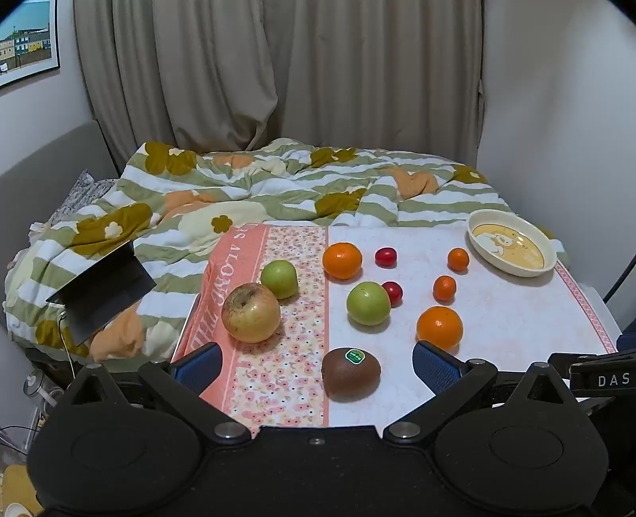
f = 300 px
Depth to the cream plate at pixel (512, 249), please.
I'd say 48.4 centimetres.
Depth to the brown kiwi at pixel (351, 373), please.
I'd say 28.5 centimetres.
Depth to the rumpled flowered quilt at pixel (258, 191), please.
I'd say 106.4 centimetres.
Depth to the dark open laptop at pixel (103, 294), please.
I'd say 68.4 centimetres.
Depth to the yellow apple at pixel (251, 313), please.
I'd say 32.0 centimetres.
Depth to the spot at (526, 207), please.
I'd say 103.7 centimetres.
